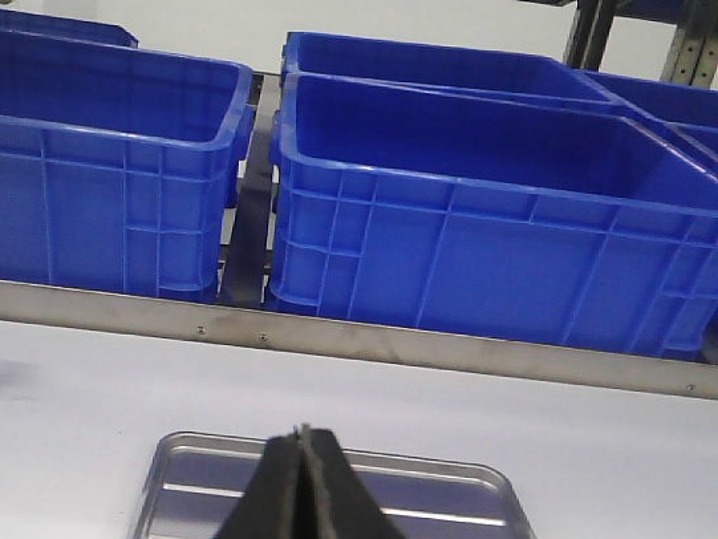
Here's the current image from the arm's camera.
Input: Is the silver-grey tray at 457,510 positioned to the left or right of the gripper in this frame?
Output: right
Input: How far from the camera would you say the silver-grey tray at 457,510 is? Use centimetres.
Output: 42.3
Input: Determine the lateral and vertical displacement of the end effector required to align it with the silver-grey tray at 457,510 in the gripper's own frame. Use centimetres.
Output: 10.3 to the right, then 20.2 down
